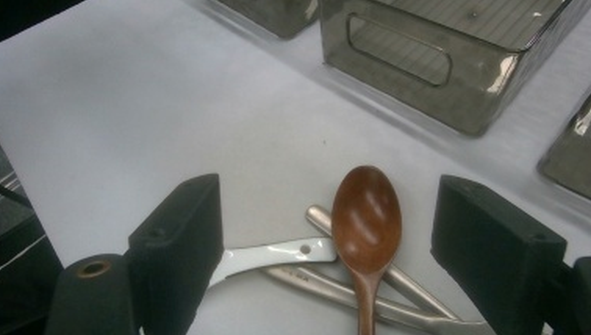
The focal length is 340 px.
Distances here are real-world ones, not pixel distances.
Distance, the spot at (x=377, y=255) to the spot at (x=128, y=77)? Around 29.6 centimeters
Let me check the distance from the spot at (x=246, y=270) to the spot at (x=136, y=277). Around 14.0 centimeters
How far off is the spot at (x=246, y=270) from whoever took this picture? Around 20.1 centimeters
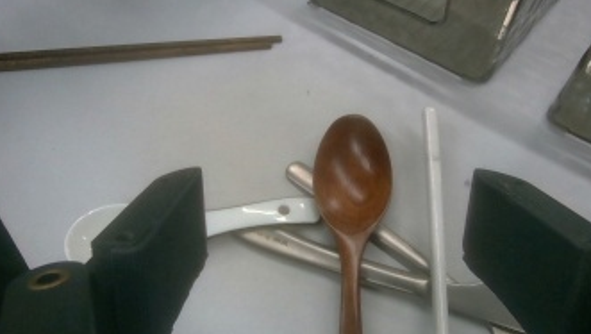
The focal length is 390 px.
Distance, the spot at (x=418, y=6) to the spot at (x=507, y=29)? Around 5.2 centimeters
Let me check the distance from the spot at (x=147, y=150) to the spot at (x=547, y=327). Around 23.6 centimeters
How far off is the spot at (x=547, y=327) from whoever took this picture? Around 7.3 centimeters
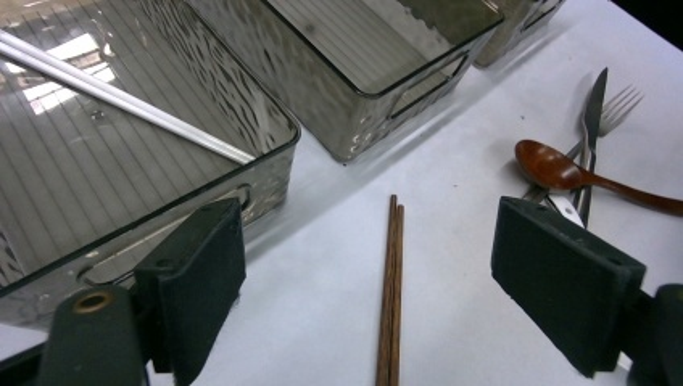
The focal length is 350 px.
Distance, the spot at (x=200, y=111) to the spot at (x=649, y=209)? Around 38.8 centimeters
Let me check the distance from the spot at (x=287, y=163) to the spot at (x=616, y=111). Around 35.3 centimeters
How far off is the spot at (x=649, y=209) from whoever took this picture? Around 30.6 centimeters
